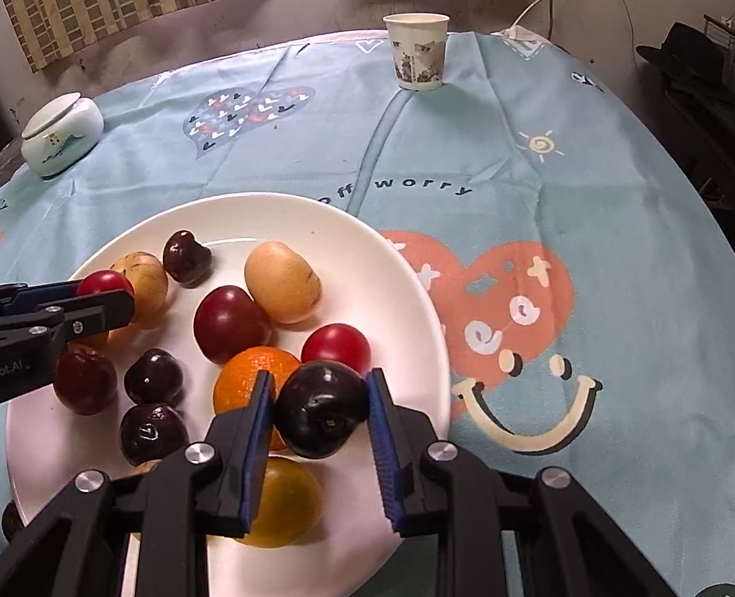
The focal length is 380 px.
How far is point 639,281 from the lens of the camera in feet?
0.642

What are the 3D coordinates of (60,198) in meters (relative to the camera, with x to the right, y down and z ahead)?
(-0.364, -0.119, 0.335)

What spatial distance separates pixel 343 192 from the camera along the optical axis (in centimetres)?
27.8

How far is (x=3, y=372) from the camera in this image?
7.2 centimetres

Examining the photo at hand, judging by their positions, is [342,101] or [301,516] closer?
[301,516]

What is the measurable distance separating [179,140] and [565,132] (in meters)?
0.404

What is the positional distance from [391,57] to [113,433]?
1.644ft

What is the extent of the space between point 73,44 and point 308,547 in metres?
1.342

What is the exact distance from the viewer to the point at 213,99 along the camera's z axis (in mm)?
418

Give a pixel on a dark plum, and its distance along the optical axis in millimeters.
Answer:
[321, 408], 108 millimeters

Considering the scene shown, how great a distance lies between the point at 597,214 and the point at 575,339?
102mm

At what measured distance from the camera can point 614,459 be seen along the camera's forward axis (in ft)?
0.483

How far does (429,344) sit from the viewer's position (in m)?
0.166

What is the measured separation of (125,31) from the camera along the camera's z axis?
0.774 metres

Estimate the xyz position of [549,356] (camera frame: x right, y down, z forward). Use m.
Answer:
(0.099, 0.031, 0.188)

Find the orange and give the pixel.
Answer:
(247, 378)

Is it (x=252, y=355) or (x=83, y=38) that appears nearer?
(x=252, y=355)

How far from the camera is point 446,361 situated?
0.517ft

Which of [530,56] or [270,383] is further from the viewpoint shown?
[530,56]
